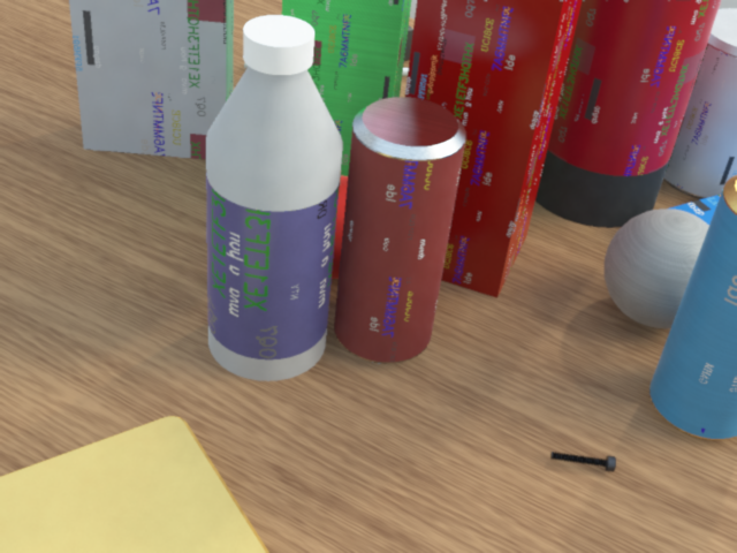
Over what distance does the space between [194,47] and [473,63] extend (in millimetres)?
199

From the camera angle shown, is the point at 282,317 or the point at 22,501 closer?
the point at 22,501

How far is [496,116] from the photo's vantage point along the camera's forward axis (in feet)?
1.709

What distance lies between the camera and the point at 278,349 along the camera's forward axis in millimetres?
507

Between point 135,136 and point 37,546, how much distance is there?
0.318m

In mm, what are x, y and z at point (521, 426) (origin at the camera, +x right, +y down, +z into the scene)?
(77, 76, 511)

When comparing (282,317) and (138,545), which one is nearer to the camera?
(138,545)

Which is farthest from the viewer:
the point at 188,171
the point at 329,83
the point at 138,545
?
the point at 188,171

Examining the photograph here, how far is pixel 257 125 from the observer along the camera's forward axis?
438 mm

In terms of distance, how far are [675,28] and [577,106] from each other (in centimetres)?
7.3

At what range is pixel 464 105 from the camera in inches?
20.64

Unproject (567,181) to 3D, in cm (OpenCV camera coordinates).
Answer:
(12.6, -6.0, 64.3)

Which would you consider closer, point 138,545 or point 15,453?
point 138,545

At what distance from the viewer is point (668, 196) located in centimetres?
69.0

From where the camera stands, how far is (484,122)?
526mm

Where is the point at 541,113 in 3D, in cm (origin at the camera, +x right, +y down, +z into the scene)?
(8.9, -8.4, 52.4)

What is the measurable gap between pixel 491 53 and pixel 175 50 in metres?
0.218

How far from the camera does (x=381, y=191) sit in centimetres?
46.7

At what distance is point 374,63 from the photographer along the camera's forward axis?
59.2cm

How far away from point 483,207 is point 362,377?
0.115m

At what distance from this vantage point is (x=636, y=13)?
56.5 cm

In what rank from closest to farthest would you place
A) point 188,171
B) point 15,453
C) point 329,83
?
point 15,453, point 329,83, point 188,171

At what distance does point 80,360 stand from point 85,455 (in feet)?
0.250
